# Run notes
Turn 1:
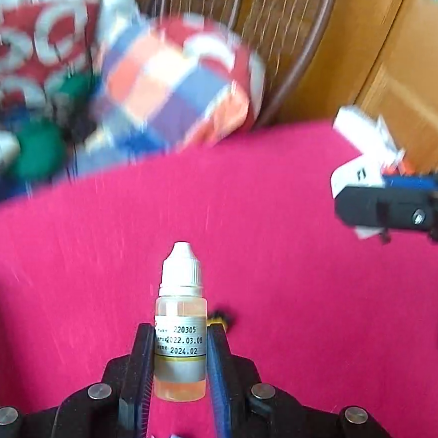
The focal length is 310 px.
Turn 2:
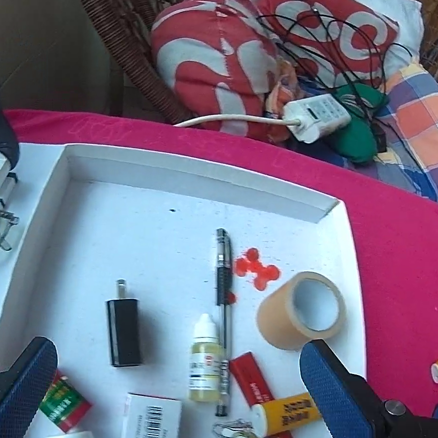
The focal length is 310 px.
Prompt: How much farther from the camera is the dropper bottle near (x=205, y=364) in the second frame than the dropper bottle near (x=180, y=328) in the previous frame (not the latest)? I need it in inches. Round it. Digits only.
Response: 3

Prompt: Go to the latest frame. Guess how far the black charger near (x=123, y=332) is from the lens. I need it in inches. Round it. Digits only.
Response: 7

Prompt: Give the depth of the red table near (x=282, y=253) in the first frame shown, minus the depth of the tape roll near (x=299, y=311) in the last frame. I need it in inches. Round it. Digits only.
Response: 5

